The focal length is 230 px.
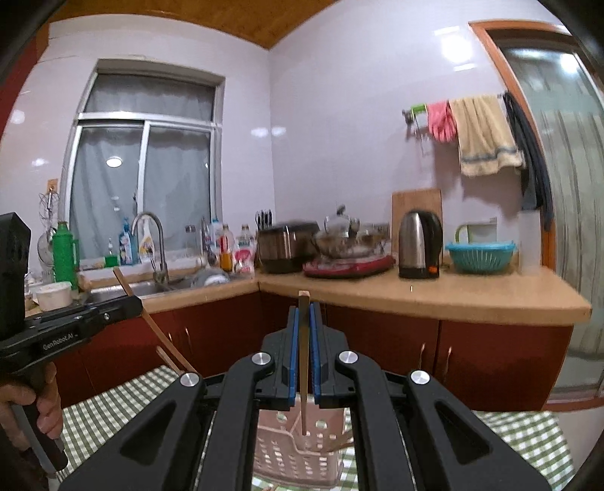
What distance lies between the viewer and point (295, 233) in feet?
3.48

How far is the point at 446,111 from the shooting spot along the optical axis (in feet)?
2.34

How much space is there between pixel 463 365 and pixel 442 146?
0.93 m

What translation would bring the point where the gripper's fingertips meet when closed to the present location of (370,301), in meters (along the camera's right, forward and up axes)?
(0.176, 0.459, -0.085)

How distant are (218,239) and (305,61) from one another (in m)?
1.52

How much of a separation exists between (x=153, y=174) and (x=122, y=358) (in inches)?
47.87

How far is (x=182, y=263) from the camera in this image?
1.25 metres

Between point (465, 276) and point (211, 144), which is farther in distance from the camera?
point (211, 144)

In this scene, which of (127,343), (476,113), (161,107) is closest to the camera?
(127,343)

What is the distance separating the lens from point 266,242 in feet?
3.52

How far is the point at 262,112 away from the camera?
165.7 centimetres

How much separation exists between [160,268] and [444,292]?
4.127 feet

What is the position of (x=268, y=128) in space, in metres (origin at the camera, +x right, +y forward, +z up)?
(-0.287, 1.706, 1.043)

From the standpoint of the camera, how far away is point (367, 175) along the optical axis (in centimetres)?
117.1

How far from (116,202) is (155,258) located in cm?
47.5

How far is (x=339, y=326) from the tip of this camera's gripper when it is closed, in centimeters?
59.6

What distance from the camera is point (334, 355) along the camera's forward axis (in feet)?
0.27

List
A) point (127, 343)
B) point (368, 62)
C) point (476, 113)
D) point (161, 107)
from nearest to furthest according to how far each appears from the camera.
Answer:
point (127, 343) < point (476, 113) < point (368, 62) < point (161, 107)

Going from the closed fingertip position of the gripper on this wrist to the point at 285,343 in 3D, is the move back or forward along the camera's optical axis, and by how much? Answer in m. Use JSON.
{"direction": "back", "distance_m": 0.040}

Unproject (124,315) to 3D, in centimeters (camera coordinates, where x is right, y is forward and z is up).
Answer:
(-14.8, 14.5, -5.0)

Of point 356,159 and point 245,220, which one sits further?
point 245,220

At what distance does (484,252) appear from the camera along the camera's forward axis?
0.58m

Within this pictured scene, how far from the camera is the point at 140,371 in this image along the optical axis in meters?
0.58

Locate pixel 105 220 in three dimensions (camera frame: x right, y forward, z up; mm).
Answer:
(-1224, 1034, 218)

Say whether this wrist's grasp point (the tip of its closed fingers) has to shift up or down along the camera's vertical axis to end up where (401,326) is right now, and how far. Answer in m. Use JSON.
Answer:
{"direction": "down", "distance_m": 0.146}

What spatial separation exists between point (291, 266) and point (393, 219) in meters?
0.54
